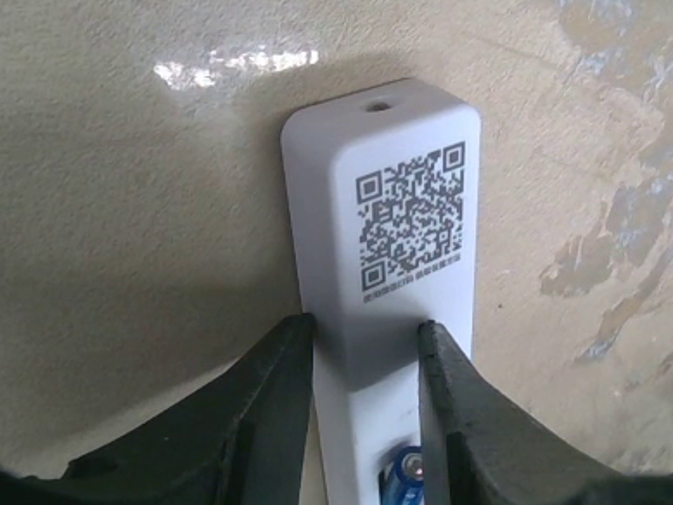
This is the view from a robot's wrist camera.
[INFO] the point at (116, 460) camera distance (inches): 3
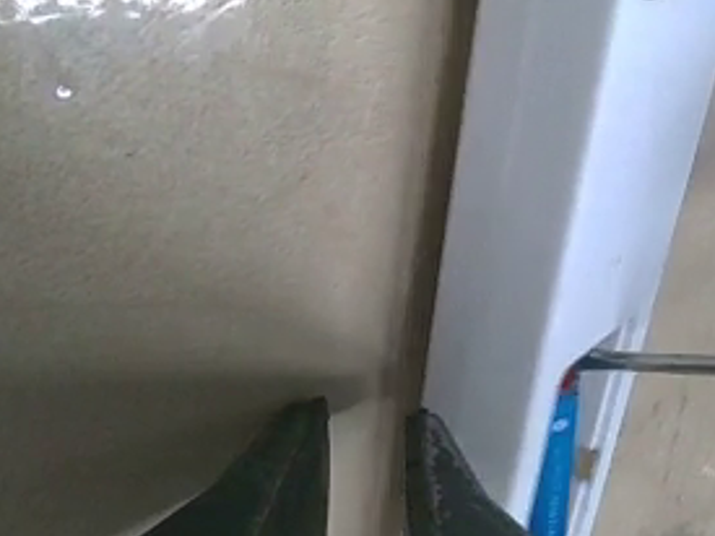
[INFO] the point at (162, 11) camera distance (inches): 4
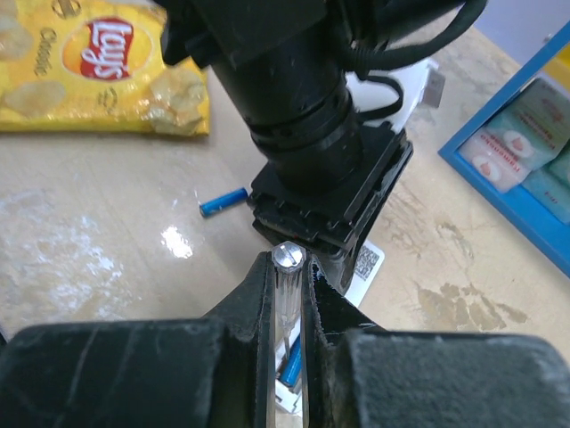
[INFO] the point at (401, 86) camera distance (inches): 8
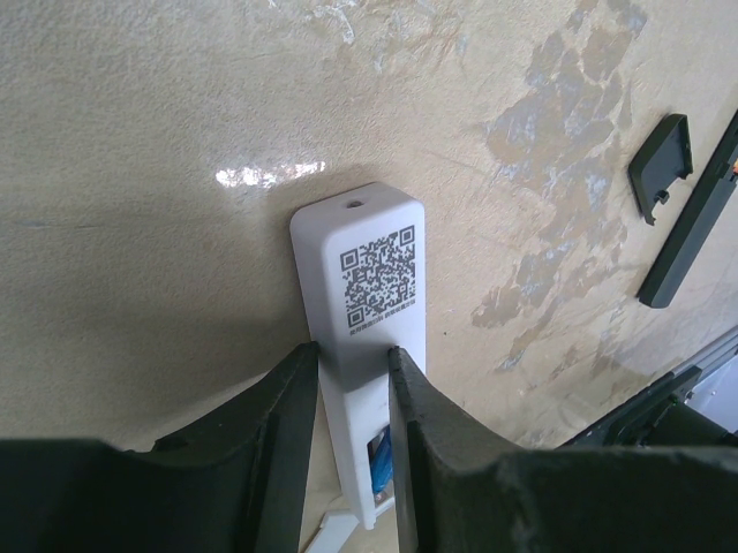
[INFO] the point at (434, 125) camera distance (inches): 6
